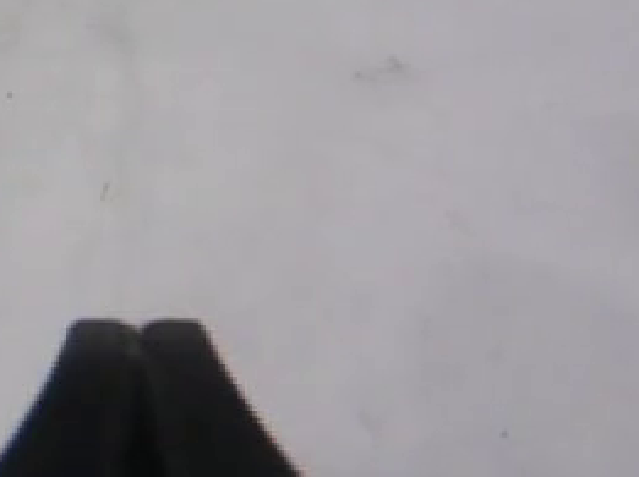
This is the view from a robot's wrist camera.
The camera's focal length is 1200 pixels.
the surface at (363, 79)–the surface at (500, 103) distance ... 31 mm.
camera-to-surface at (199, 267) distance ... 252 mm.
distance from camera to the surface at (632, 194) ... 254 mm.
the surface at (363, 79) or the surface at (324, 392) farther away ... The surface at (363, 79).
distance camera to the surface at (18, 255) ... 258 mm.
